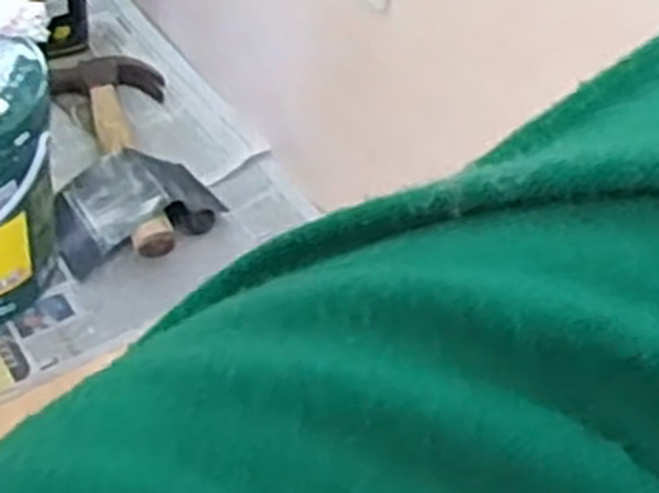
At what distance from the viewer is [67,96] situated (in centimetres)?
102.4

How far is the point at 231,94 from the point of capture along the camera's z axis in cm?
105.4

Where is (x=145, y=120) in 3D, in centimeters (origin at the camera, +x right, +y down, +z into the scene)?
(-18.2, -12.4, 103.8)

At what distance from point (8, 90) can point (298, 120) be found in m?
0.284

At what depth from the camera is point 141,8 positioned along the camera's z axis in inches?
44.21

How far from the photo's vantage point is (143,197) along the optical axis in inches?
35.95

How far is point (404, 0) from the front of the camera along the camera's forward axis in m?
0.774

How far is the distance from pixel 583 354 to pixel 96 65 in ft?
3.311

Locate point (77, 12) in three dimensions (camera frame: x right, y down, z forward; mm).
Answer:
(-263, -244, 1073)

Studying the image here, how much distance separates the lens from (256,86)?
100.5 centimetres

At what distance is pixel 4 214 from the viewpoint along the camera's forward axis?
78.5cm

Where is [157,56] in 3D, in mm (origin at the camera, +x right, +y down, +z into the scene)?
(-183, -202, 1106)

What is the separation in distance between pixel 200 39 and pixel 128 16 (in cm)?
12.5

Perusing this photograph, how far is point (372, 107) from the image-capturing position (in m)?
0.849

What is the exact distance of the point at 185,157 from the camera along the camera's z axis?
101.3cm
